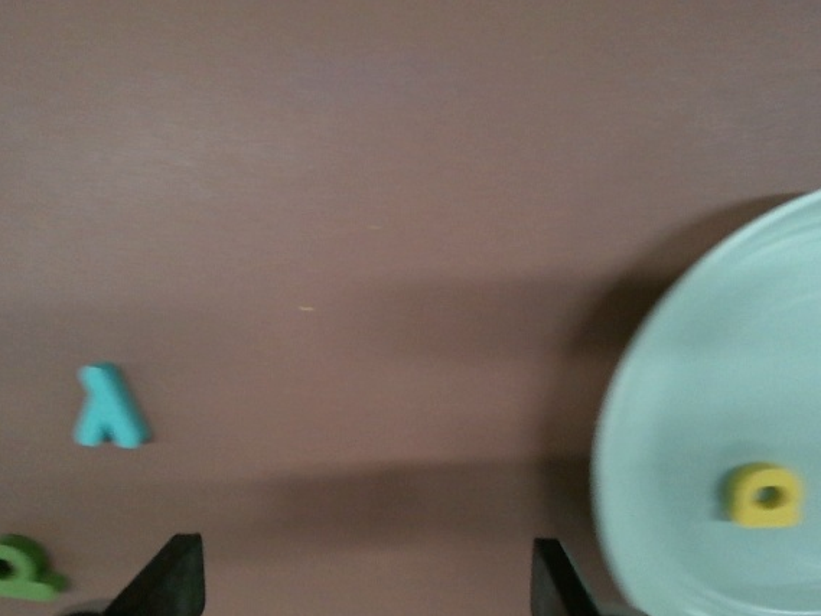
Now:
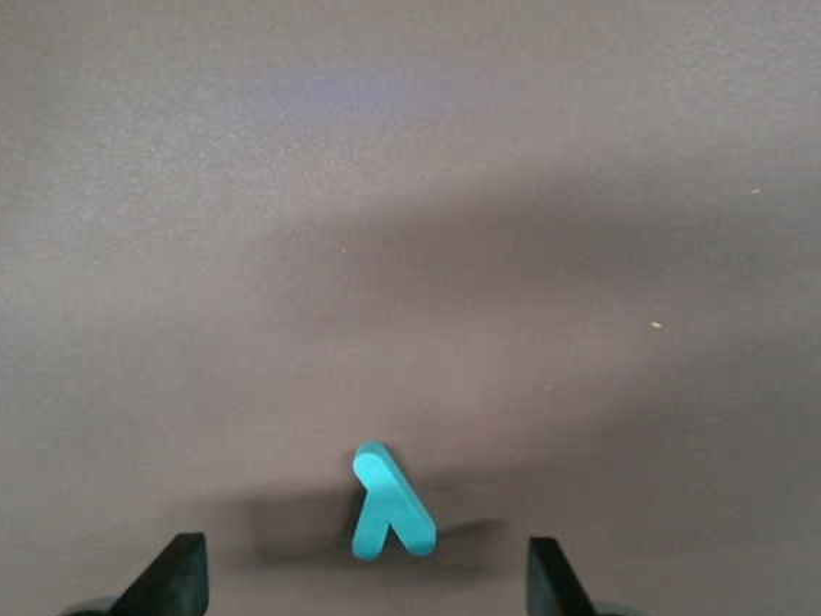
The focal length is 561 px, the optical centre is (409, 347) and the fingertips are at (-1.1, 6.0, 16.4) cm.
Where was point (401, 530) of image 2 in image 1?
[116, 429]
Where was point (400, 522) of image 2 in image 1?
[116, 423]
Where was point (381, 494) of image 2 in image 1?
[103, 400]
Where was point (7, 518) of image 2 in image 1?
out of view
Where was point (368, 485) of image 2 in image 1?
[93, 391]
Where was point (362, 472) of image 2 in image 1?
[89, 380]
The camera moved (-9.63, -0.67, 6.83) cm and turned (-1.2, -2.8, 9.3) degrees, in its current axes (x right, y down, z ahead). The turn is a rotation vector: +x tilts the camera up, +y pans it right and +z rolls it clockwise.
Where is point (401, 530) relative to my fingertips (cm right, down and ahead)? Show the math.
Match in image 1: (116, 429)
Lens distortion: small
With the camera's turn undone = (116, 429) rotated by (1.2, 2.8, -9.3) degrees = (166, 458)
Parallax in x = 166 − 401 = -235 px
Pixels from centre = 166 − 409 = -243 px
Depth = (focal length × move right − pixels from centre × move ahead) ÷ parallax = (561 × (-9.63) − (-243) × 6.83) ÷ (-235) = (-5402.43 − (-1659.69)) ÷ (-235) = -3742.74 ÷ (-235) = 15.9 cm
Right of the camera = (x − centre x) × depth ÷ focal length = (401 − 409) × 15.9 ÷ 561 = -0.2 cm
Down from the camera = (y − centre y) × depth ÷ focal length = (530 − 347) × 15.9 ÷ 561 = 5.2 cm
Offset = (right, down, depth) − fingertips = (-0.2, 5.2, 15.9) − (-1.1, 6.0, 16.4) = (0.9, -0.8, -0.5) cm
Would closing now pinch that exact spot? yes
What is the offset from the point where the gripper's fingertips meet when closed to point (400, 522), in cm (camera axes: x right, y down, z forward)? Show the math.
Match in image 1: (116, 423)
Lens distortion: small
With the camera's turn undone = (116, 423) rotated by (1.2, 2.8, -9.3) degrees = (165, 452)
Parallax in x = 165 − 400 = -235 px
Pixels from centre = 165 − 409 = -244 px
Depth = (focal length × move right − pixels from centre × move ahead) ÷ parallax = (561 × (-9.63) − (-244) × 6.83) ÷ (-235) = (-5402.43 − (-1666.52)) ÷ (-235) = -3735.91 ÷ (-235) = 15.9 cm
Right of the camera = (x − centre x) × depth ÷ focal length = (400 − 409) × 15.9 ÷ 561 = -0.3 cm
Down from the camera = (y − centre y) × depth ÷ focal length = (522 − 347) × 15.9 ÷ 561 = 5.0 cm
Offset = (right, down, depth) − fingertips = (-0.3, 5.0, 15.9) − (-1.1, 6.0, 16.4) = (0.8, -1.0, -0.5) cm
Would closing now pinch that exact spot? yes
